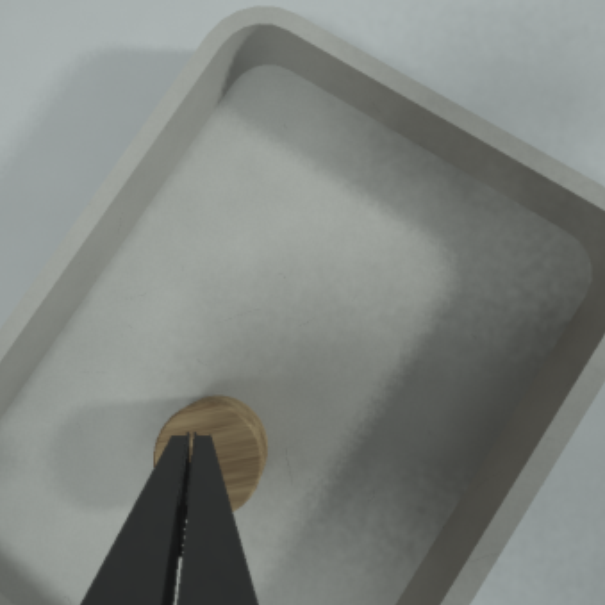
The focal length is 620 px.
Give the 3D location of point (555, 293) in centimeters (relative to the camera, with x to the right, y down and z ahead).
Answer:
(7.1, -0.3, 18.5)

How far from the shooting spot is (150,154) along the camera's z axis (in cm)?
16.5

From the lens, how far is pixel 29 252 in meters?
0.191

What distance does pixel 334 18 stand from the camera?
0.635ft

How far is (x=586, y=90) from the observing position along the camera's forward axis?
19.1cm

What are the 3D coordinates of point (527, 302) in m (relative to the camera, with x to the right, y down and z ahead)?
(0.063, -0.001, 0.185)

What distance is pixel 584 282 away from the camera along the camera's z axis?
0.185 m

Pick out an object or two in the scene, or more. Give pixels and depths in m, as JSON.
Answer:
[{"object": "cylinder", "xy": [227, 438], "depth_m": 0.163}, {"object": "tray", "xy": [309, 307], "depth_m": 0.186}]

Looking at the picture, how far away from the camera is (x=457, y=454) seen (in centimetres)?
18.3

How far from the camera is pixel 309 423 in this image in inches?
7.23

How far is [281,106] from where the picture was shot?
0.189 meters
